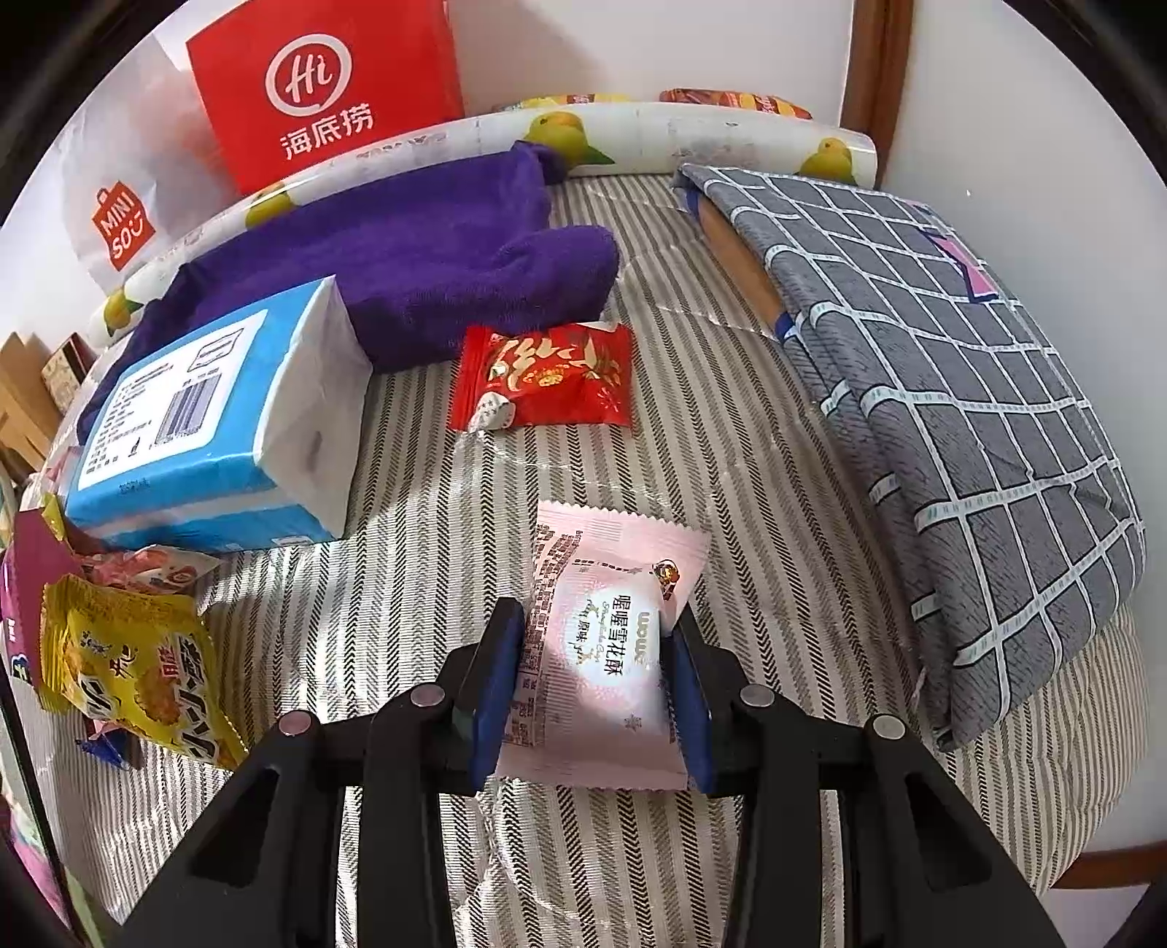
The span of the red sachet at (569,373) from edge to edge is 3.6 centimeters.
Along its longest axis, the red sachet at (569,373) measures 6.7 centimeters.
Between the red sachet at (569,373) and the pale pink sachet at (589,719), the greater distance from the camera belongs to the red sachet.
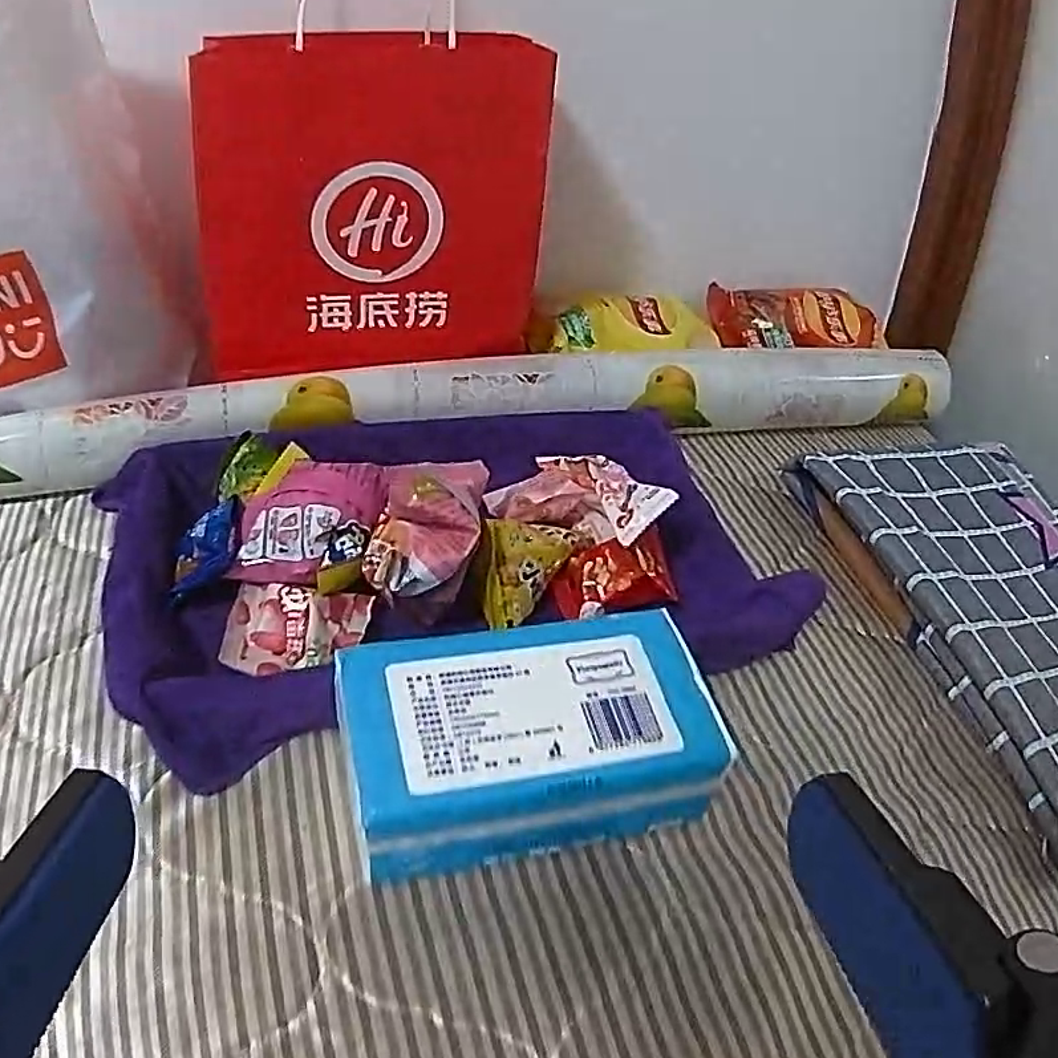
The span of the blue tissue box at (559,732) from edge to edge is 9.6 centimeters.
